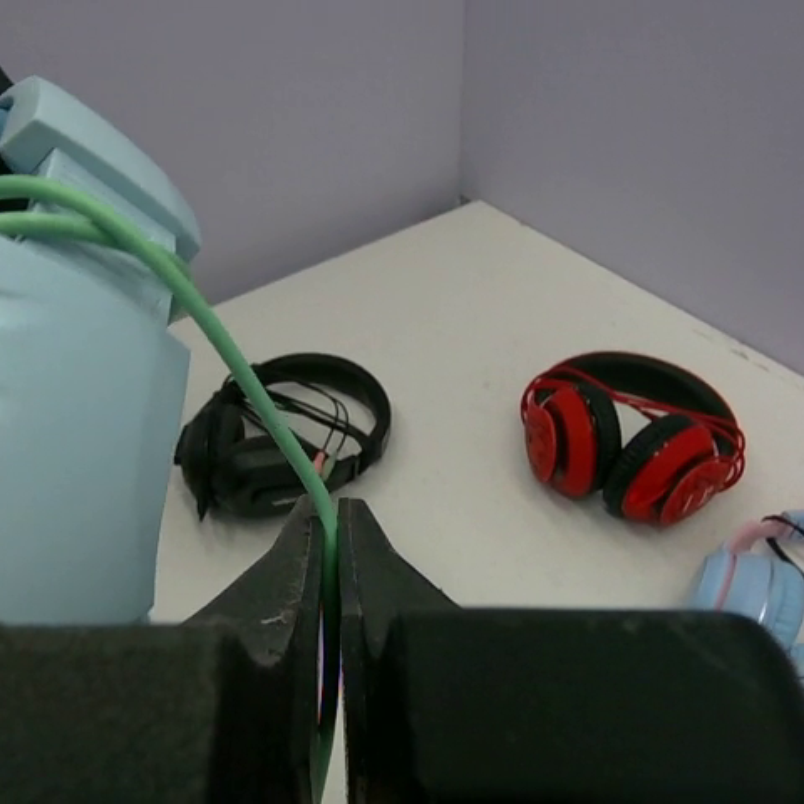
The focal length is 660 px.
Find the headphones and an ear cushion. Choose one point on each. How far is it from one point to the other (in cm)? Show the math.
Headphones: at (687, 456), depth ≈ 46.0 cm
Ear cushion: at (665, 427), depth ≈ 47.3 cm
Difference across the image ≈ 2.2 cm
Depth difference = 47.3 − 46.0 = 1.3 cm
Total distance = √(difference across the image² + depth difference²) = √(2.2² + 1.3²) = 2.6 cm
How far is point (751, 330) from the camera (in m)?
0.64
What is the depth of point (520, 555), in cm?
50.4
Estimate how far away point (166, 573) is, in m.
0.52
